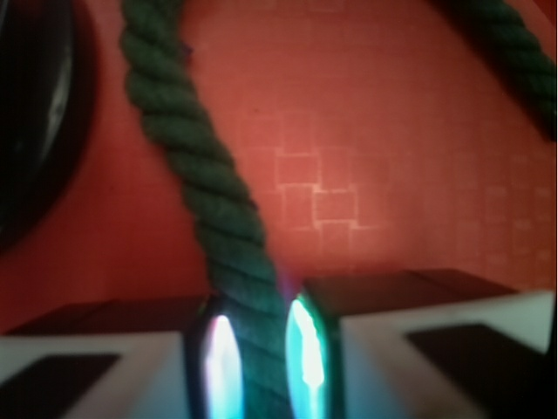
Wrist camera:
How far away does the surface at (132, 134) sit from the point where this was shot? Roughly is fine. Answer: 60 mm
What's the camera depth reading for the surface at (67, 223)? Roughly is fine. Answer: 59 mm
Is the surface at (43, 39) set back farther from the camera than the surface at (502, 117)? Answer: No
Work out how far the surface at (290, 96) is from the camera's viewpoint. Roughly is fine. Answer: 63 mm
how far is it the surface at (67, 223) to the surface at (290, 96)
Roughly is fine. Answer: 55 mm
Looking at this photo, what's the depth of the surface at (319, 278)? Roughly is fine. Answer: 62 mm
